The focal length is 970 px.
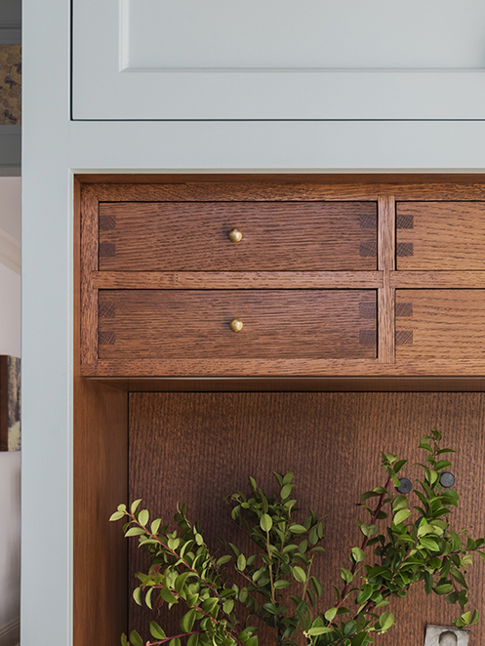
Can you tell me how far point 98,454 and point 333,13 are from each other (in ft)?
1.90

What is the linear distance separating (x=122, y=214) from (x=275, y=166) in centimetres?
18

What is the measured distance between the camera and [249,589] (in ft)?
4.14

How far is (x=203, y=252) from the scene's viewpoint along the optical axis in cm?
110

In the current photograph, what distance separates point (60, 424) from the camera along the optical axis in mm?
1058

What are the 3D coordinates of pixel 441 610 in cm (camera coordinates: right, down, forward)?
(29, 41, 135)

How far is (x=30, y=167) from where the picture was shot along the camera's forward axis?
1105mm

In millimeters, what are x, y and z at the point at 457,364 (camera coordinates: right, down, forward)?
(237, 46, 1063)

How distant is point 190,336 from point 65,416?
16 cm

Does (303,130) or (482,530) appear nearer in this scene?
(303,130)

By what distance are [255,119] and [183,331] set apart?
0.80 ft

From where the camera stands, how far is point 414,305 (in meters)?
1.08

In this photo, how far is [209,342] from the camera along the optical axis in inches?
42.7

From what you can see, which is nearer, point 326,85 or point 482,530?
point 326,85

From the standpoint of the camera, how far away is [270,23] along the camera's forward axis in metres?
1.10

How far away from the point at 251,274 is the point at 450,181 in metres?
0.25

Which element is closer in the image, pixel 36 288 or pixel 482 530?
pixel 36 288

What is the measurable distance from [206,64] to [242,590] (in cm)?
61

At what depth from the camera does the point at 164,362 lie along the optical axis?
42.8 inches

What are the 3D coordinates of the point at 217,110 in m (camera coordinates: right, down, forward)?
(-0.03, -0.23, 1.09)

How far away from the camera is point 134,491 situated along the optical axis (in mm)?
1408
